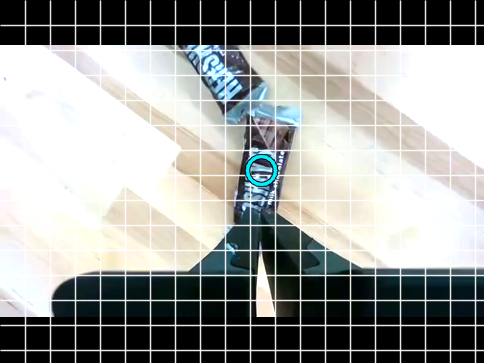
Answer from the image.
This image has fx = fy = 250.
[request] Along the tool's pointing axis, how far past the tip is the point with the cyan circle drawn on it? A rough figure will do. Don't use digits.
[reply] Three centimetres.
